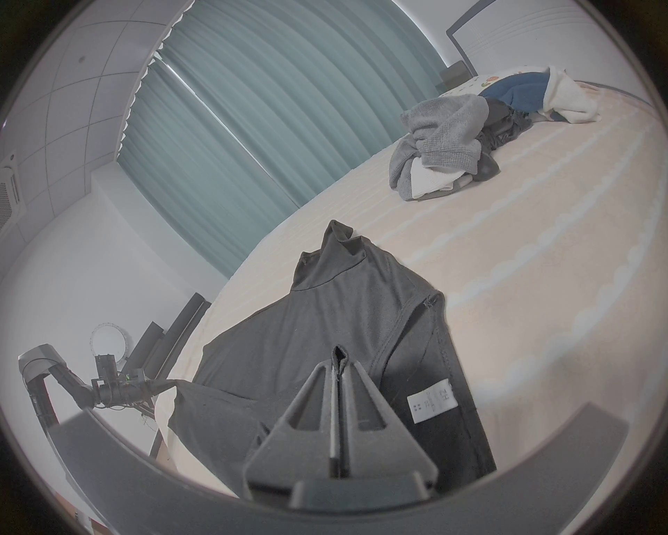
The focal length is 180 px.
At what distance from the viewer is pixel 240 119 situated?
1114mm

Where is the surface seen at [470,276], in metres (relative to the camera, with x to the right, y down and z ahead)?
(0.124, 0.007, 0.139)

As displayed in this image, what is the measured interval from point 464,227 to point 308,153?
146.7 centimetres

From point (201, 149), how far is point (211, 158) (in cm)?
14.0

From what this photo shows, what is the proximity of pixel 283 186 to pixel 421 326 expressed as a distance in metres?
1.66

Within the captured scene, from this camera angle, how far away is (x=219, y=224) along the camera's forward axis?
1.82 metres

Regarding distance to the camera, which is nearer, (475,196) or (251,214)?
(475,196)

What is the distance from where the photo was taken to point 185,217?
175.2 centimetres

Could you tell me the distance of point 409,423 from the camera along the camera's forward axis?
0.09 metres

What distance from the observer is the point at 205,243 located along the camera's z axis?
201.0 centimetres

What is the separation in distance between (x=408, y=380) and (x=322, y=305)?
156 mm

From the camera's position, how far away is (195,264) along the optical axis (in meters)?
2.02

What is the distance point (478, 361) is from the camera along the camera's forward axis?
0.306 ft

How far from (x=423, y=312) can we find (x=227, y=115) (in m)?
1.89

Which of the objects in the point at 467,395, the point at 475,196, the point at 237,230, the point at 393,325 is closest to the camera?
the point at 467,395

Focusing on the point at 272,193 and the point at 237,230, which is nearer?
the point at 272,193

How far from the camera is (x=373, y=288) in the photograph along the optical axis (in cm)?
20.5

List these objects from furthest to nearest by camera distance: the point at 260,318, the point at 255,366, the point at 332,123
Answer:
the point at 332,123, the point at 260,318, the point at 255,366

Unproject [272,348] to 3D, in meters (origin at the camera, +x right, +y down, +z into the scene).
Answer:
(-0.095, 0.122, 0.253)

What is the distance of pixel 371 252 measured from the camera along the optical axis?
23.3 centimetres

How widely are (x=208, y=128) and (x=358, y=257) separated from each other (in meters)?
1.92

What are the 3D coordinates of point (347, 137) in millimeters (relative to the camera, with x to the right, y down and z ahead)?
(102, -1004, 1192)

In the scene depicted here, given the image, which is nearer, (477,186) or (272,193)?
(477,186)
